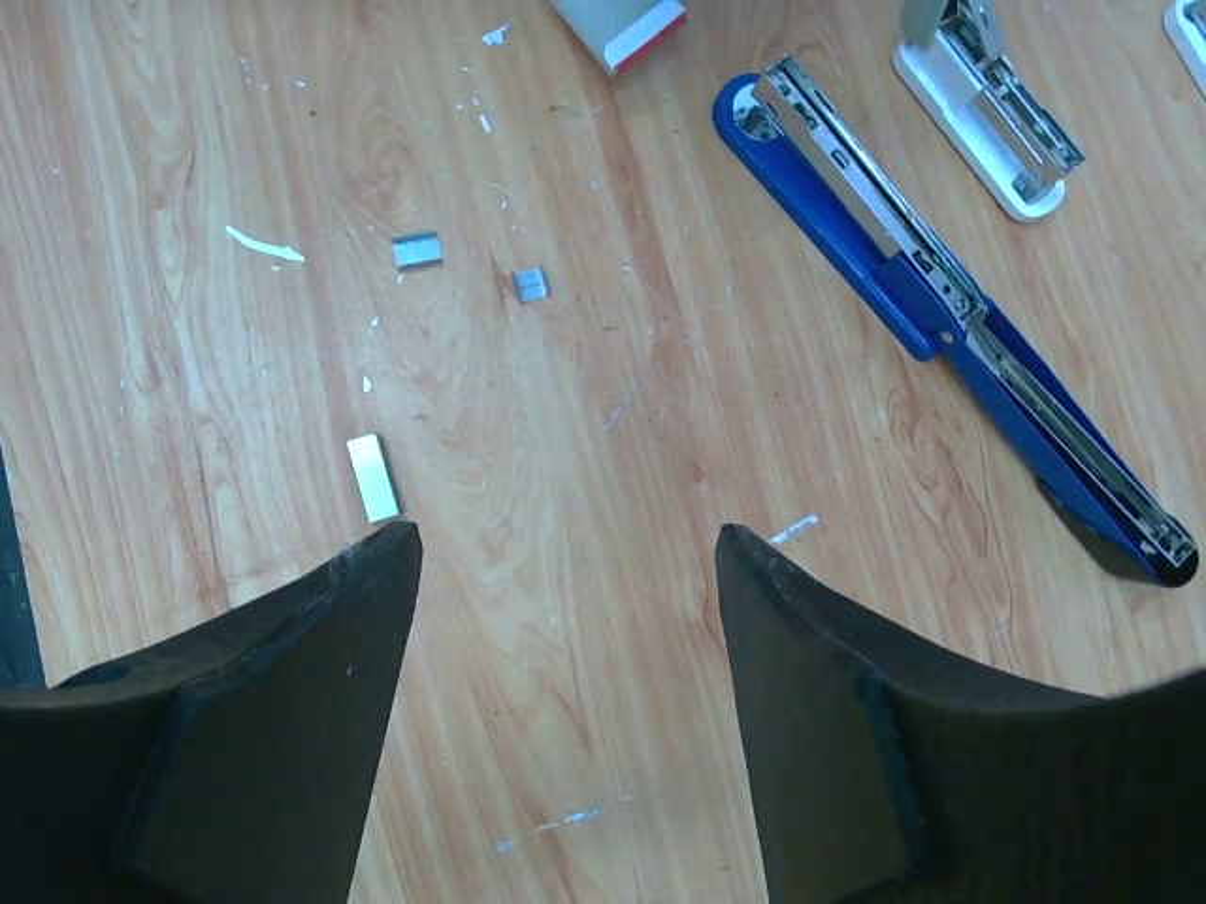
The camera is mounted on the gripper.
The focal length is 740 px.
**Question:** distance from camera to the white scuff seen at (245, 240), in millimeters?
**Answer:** 298 millimeters

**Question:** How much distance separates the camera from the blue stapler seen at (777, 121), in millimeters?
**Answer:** 315 millimeters

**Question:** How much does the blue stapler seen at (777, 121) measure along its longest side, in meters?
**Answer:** 0.285 meters

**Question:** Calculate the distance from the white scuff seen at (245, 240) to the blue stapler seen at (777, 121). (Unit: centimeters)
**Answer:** 22.9 centimeters

